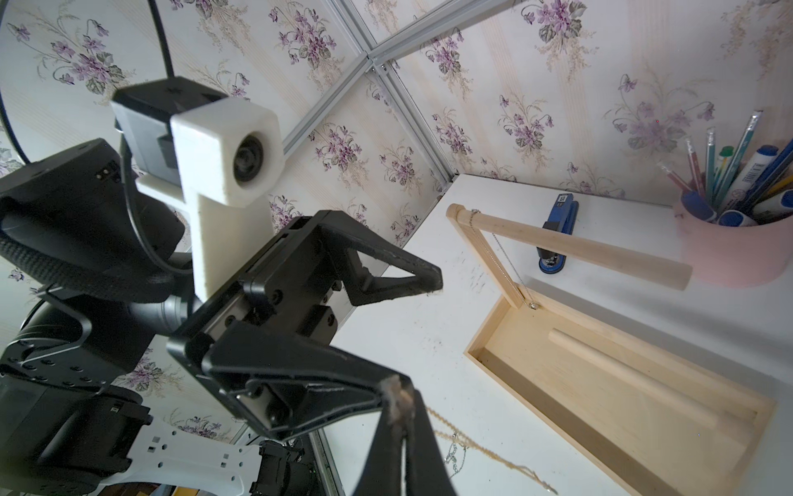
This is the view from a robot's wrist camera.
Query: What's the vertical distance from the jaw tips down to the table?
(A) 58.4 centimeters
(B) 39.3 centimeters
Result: B
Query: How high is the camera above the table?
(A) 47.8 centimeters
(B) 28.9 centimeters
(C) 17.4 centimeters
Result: A
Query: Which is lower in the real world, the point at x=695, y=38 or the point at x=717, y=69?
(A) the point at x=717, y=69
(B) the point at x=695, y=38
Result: A
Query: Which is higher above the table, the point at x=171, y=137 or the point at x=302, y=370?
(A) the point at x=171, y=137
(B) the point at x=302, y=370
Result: A
